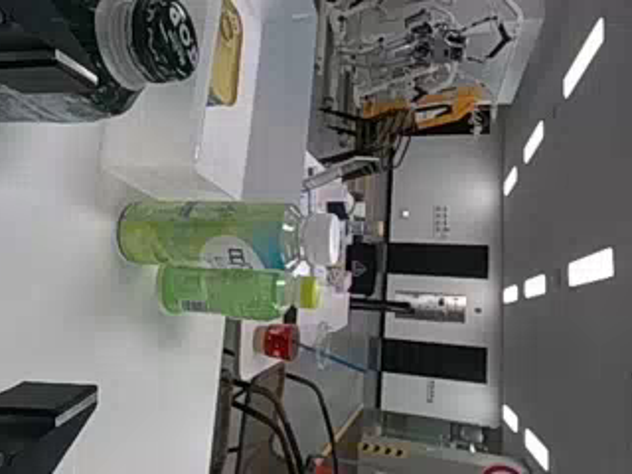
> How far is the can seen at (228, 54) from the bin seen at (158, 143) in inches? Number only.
5.7
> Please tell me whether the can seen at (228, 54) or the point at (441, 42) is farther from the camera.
point at (441, 42)
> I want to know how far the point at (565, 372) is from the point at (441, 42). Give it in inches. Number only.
156.1
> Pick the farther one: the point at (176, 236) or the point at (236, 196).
point at (236, 196)
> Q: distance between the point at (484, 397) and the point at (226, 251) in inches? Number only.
384.2
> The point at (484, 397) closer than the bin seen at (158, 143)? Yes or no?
No
